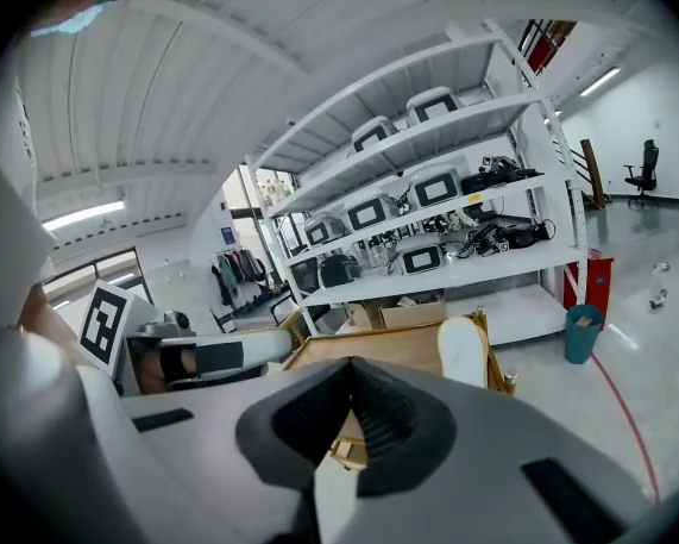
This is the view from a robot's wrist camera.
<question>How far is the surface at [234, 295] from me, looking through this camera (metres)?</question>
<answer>3.78</answer>
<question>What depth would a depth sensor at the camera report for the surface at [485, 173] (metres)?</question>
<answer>0.80</answer>
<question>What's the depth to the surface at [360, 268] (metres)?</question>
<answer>1.62</answer>
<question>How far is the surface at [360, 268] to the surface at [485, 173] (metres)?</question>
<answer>1.20</answer>
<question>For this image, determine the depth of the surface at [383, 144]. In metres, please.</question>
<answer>0.80</answer>
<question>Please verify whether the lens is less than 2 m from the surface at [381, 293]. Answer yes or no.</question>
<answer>Yes.</answer>
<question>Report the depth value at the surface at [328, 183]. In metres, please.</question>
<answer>1.22</answer>
